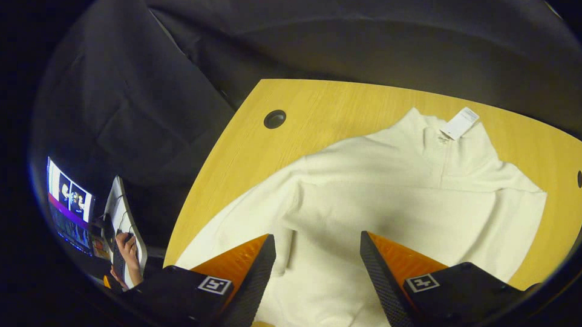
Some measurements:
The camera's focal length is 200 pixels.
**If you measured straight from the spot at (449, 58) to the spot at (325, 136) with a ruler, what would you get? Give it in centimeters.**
30.2cm.

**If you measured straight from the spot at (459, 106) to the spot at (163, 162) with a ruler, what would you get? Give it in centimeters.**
104.4cm.

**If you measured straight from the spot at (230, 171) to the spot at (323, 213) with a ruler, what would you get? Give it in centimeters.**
23.7cm.

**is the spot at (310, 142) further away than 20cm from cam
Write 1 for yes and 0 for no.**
1

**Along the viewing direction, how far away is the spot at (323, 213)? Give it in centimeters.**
28.9cm.

